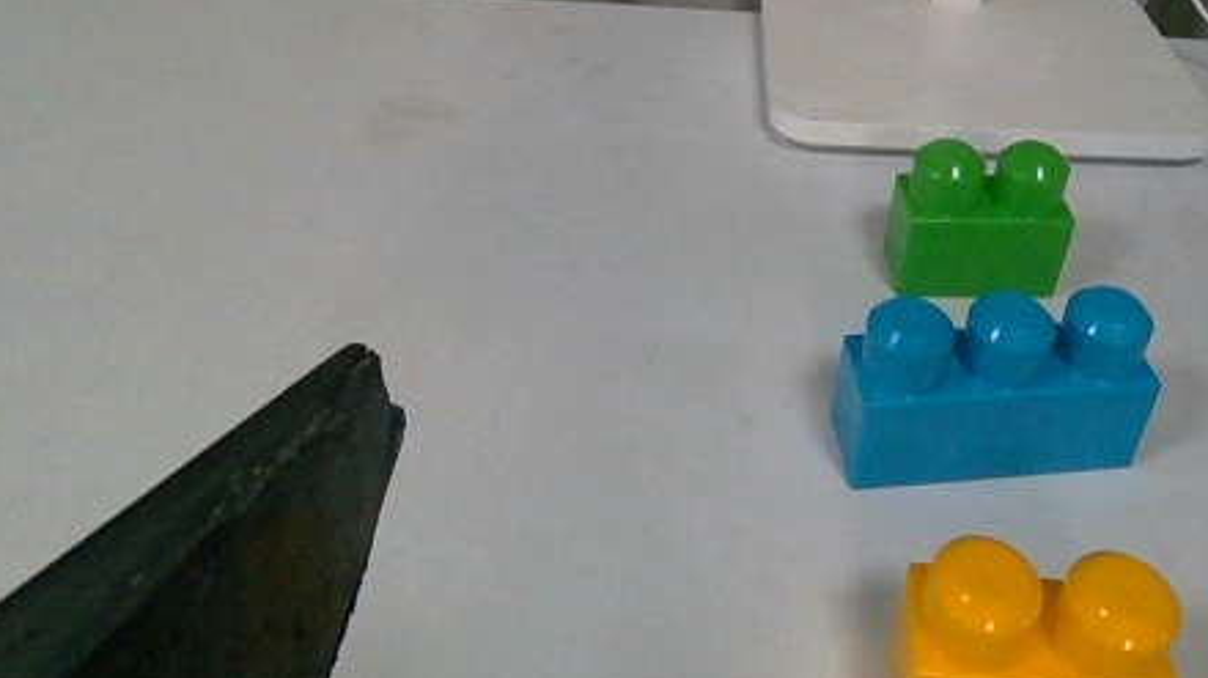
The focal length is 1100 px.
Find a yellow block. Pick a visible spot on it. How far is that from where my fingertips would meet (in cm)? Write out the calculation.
Where the fingertips would meet: at (825, 414), depth ≈ 10.2 cm
Yellow block: at (1039, 665), depth ≈ 25.7 cm
Forward = object depth - fingertip depth = 25.7 - 10.2 = 15.5 cm
Right of the fingertips ≈ 6.4 cm
Down from the fingertips ≈ 9.2 cm
Straight-line distance = √(forward² + right² + down²) = √(15.5² + 6.4² + 9.2²) = 19.1 cm
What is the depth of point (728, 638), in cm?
30.5
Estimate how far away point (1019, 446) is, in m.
0.348
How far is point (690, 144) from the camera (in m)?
0.531
